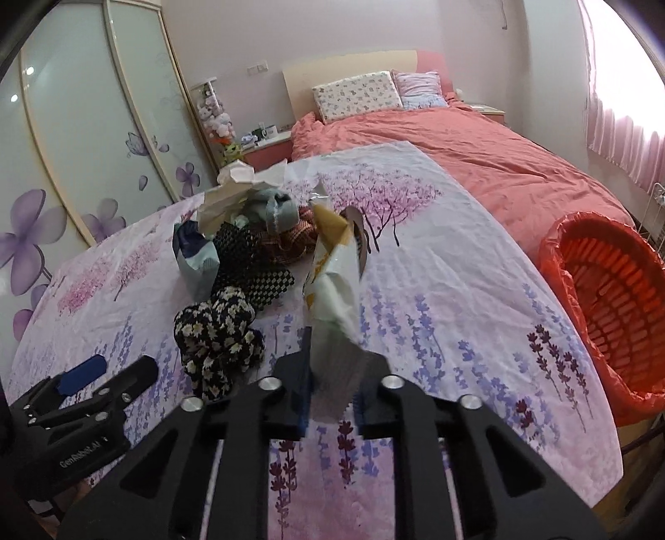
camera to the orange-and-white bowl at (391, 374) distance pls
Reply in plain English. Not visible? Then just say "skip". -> skip
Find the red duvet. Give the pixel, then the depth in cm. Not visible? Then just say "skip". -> (478, 158), 92 cm
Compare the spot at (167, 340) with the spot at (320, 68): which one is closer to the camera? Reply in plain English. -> In the comparison between the spot at (167, 340) and the spot at (320, 68), the closer to the camera is the spot at (167, 340).
